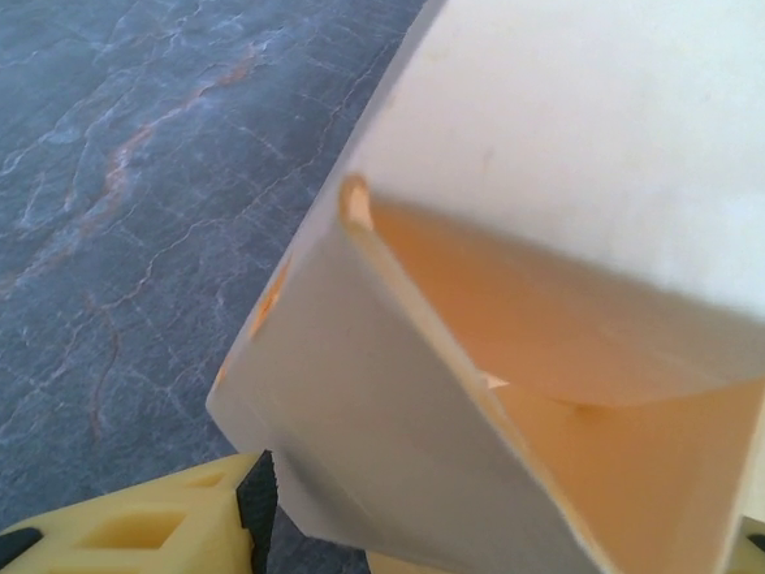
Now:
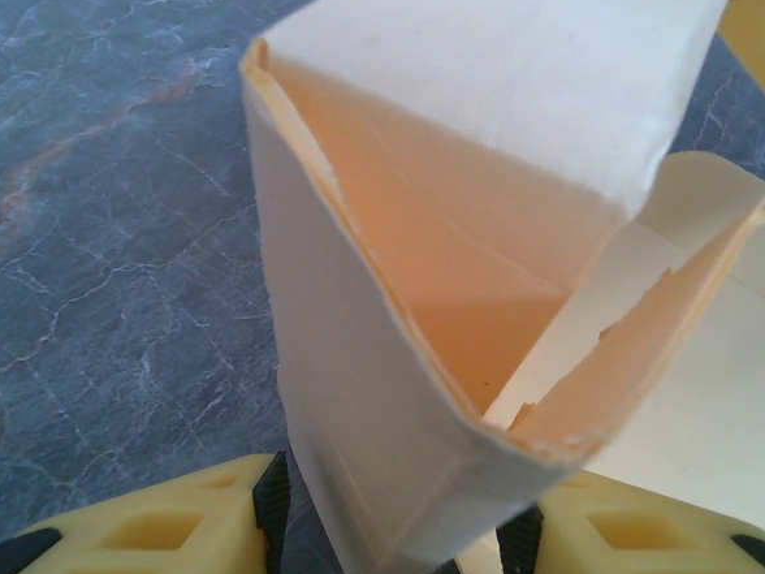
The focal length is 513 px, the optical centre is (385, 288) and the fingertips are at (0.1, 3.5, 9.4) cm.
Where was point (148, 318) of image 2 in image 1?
[221, 262]
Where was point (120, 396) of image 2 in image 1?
[201, 324]
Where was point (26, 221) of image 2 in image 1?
[125, 191]
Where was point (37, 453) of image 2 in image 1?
[141, 366]
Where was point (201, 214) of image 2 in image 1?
[261, 175]
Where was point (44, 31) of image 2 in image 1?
[132, 36]
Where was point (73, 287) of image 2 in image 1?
[162, 240]
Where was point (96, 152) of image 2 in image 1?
[176, 131]
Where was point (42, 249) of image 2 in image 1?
[138, 212]
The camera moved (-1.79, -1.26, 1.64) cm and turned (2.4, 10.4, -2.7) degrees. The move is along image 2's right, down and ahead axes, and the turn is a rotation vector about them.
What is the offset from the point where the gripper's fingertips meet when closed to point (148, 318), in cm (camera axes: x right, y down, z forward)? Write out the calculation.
Same point in image 1: (221, 262)
Lens distortion: small
Without the rotation = (221, 262) rotated by (-2.4, -10.4, 2.7) degrees = (112, 272)
Shift in y = 272 - 318 = -46 px
Pixels from centre = 272 - 288 = -16 px
Depth = (focal length × move down - pixels from centre × move ahead) / shift = (513 × (-1.26) - (-16) × 1.64) / (-46) = (-646.38 - (-26.24)) / (-46) = -620.14 / (-46) = 13.5 cm
Right of the camera = (x - centre x) × depth / focal length = (148 - 385) × 13.5 / 513 = -6.2 cm
Down from the camera = (y - centre y) × depth / focal length = (318 - 288) × 13.5 / 513 = 0.8 cm
From the fingertips = (right, down, depth) - fingertips = (-6.2, 0.8, 13.5) - (0.1, 3.5, 9.4) = (-6.3, -2.7, 4.1) cm
Would closing now pinch that exact spot? no
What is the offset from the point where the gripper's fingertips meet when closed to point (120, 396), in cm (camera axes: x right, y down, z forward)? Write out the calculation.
Same point in image 1: (201, 324)
Lens distortion: small
Without the rotation = (201, 324) rotated by (-2.4, -10.4, 2.7) degrees = (84, 338)
Shift in y = 338 - 396 = -58 px
Pixels from centre = 338 - 288 = 50 px
Depth = (focal length × move down - pixels from centre × move ahead) / shift = (513 × (-1.26) - 50 × 1.64) / (-58) = (-646.38 - 82) / (-58) = -728.38 / (-58) = 12.6 cm
Right of the camera = (x - centre x) × depth / focal length = (120 - 385) × 12.6 / 513 = -6.5 cm
Down from the camera = (y - centre y) × depth / focal length = (396 - 288) × 12.6 / 513 = 2.7 cm
From the fingertips = (right, down, depth) - fingertips = (-6.5, 2.7, 12.6) - (0.1, 3.5, 9.4) = (-6.6, -0.8, 3.2) cm
Would closing now pinch that exact spot? no
